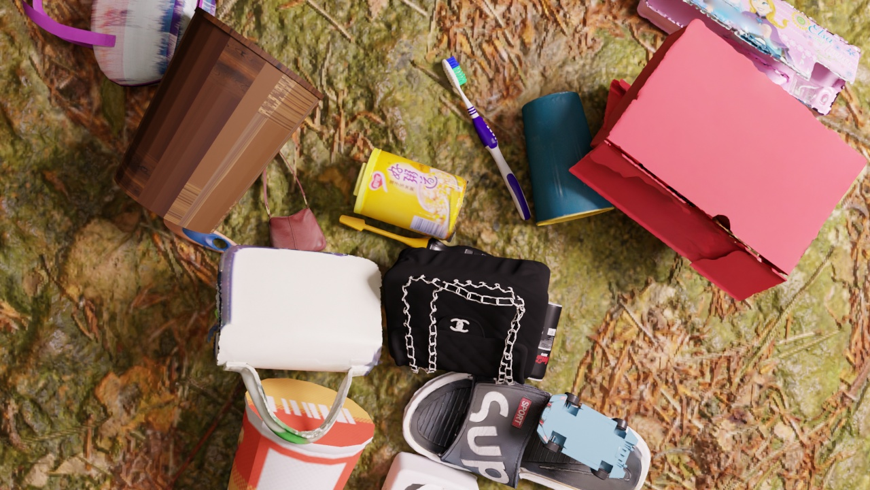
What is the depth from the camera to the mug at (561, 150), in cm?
62.7
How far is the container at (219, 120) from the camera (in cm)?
57.8
